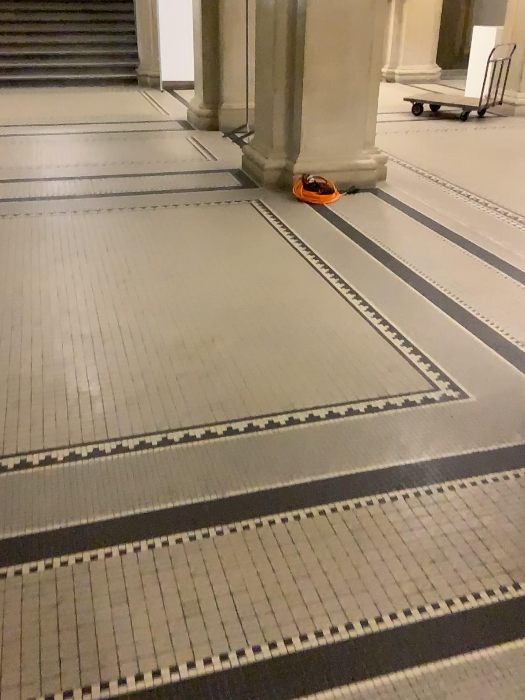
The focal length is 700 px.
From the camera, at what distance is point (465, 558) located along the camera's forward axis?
2.00 metres

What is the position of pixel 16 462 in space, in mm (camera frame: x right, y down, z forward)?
(-829, 381, 2380)

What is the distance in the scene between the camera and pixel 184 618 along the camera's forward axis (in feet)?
5.94

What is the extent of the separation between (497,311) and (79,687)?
2.68 meters

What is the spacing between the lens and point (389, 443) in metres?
2.53

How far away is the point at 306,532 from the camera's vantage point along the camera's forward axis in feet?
6.89

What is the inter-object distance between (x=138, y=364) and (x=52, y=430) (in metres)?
0.56

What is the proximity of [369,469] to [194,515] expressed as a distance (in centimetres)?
61

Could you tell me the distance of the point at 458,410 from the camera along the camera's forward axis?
2.72m

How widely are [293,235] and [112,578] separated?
308cm

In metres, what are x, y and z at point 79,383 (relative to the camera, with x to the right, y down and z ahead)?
(-0.75, 0.14, 2.86)

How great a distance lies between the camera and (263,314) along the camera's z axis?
349cm

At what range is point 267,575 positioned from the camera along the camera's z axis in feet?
6.38

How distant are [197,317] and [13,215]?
218cm

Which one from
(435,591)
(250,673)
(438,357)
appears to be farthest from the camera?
(438,357)

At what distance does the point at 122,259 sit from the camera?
4178 millimetres

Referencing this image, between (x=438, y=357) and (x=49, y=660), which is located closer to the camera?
(x=49, y=660)

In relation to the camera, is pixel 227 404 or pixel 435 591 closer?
pixel 435 591

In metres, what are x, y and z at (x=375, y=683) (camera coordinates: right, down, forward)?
(0.26, 0.77, 1.65)

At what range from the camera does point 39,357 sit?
306cm

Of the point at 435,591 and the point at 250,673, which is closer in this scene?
the point at 250,673

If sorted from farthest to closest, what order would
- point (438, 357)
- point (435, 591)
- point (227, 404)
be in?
point (438, 357) → point (227, 404) → point (435, 591)

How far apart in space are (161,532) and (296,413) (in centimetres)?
80
